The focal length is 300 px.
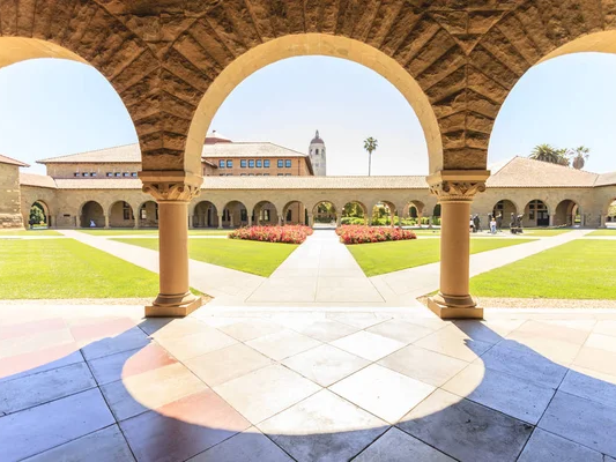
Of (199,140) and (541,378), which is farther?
(199,140)

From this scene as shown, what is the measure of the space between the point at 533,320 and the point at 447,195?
248cm

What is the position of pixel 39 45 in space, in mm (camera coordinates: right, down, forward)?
(-4240, -2944, 4995)

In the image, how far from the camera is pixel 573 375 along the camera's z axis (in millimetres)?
3111

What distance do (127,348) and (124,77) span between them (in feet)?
13.3

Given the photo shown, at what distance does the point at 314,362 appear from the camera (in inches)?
141

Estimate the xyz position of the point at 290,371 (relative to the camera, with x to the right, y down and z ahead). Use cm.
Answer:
(-19, 157, 338)

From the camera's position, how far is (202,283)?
8.19 m

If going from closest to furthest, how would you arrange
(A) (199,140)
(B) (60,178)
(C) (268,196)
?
(A) (199,140) → (C) (268,196) → (B) (60,178)

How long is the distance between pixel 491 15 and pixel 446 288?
14.2 ft

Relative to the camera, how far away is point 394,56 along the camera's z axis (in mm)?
4560

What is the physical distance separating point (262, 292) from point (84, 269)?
22.8ft

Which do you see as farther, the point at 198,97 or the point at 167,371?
the point at 198,97

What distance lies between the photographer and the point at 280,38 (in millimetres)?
4653

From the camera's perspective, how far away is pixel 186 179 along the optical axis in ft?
16.9

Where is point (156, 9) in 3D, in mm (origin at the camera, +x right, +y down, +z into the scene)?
(-2302, -3384, 4729)

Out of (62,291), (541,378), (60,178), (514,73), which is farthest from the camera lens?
(60,178)

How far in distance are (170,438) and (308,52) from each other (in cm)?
569

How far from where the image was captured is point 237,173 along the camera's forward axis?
49104 mm

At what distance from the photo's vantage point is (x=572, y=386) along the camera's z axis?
2917mm

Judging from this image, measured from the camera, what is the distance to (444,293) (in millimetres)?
5291

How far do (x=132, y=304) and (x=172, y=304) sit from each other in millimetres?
1479

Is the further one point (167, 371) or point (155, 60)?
point (155, 60)
